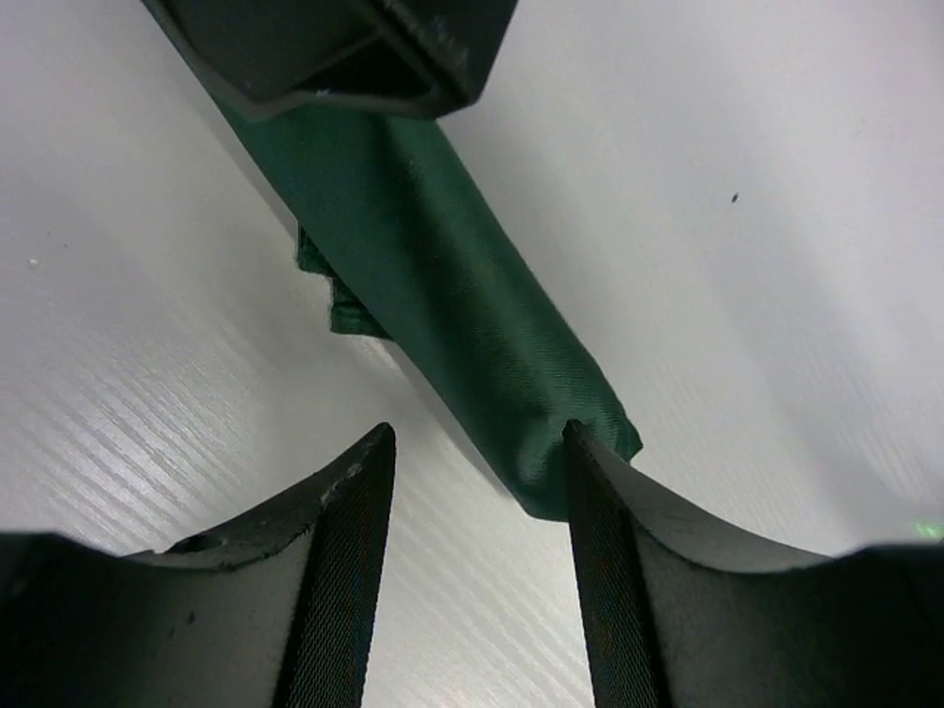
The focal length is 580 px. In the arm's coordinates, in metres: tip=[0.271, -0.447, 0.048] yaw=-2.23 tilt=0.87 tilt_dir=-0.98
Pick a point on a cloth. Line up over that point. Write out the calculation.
Cloth: at (418, 257)
Where the gripper would land: (450, 416)
Offset right in the image ≈ -0.014 m
Offset up in the image ≈ 0.044 m
Image right, in the arm's axes = (cos(yaw), sin(yaw)) = (cos(-2.23), sin(-2.23)) = (-0.612, -0.790)
Image up, in the arm's axes = (-sin(yaw), cos(yaw)) = (0.790, -0.612)
Move = offset right * image right + offset up * image up = -0.014 * (-0.612, -0.790) + 0.044 * (0.790, -0.612) = (0.043, -0.016) m
Target = tip + move = (0.271, -0.447) + (0.043, -0.016) = (0.314, -0.463) m
Length of the move = sqrt(0.043^2 + (-0.016)^2) = 0.046 m
Lined up before the move (within 0.02 m)? 0.046 >= 0.02, so no
